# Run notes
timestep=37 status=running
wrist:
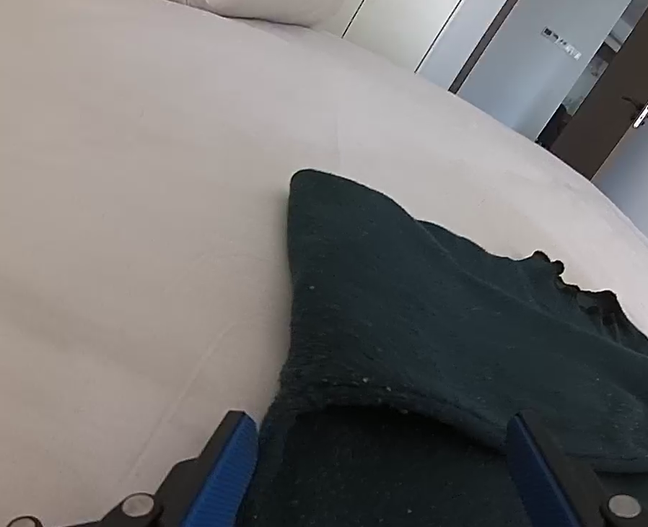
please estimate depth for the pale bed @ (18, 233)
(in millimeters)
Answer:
146
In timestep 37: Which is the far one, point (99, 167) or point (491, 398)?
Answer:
point (99, 167)
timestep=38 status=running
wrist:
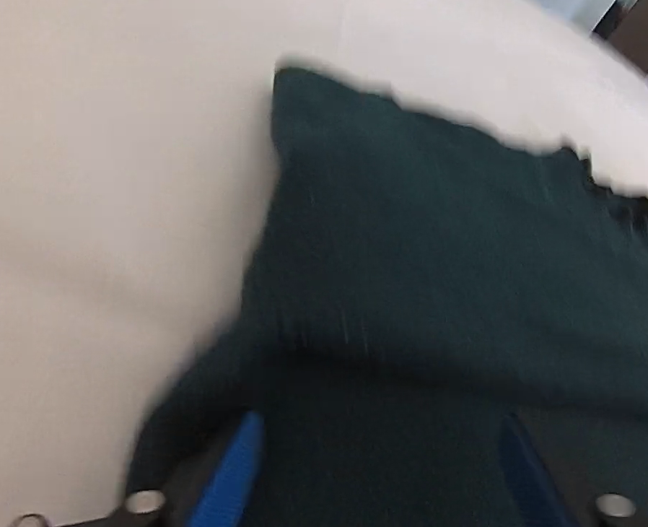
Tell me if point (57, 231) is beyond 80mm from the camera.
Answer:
Yes.
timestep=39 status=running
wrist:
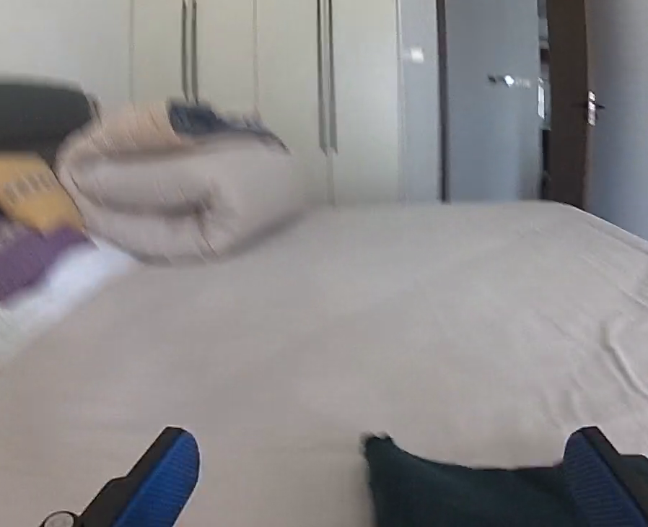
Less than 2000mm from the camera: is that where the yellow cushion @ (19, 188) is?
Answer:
Yes.
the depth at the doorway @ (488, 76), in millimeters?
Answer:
3307
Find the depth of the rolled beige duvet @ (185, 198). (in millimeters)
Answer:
1082
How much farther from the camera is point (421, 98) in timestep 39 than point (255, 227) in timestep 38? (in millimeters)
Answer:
2521
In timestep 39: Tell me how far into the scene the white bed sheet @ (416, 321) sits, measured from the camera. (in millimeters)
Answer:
652
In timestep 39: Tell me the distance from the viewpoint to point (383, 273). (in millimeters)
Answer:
874
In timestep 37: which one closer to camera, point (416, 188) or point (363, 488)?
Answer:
point (363, 488)
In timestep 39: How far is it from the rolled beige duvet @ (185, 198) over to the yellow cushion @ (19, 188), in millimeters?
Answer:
489
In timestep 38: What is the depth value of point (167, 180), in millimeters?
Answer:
166
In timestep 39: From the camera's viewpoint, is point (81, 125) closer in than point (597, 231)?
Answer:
No.
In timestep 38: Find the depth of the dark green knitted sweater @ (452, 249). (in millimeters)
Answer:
171
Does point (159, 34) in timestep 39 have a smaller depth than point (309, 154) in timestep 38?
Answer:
No.
